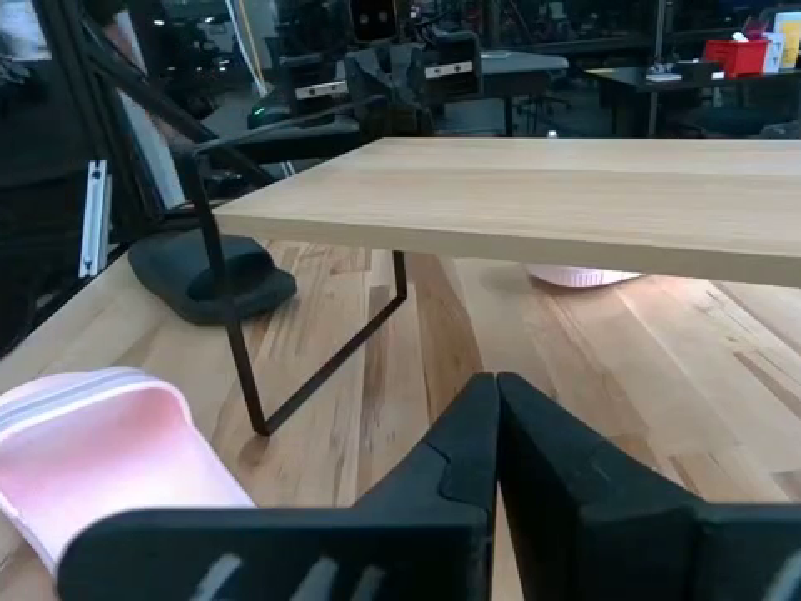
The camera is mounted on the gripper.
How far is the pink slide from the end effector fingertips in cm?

about 28.5 centimetres

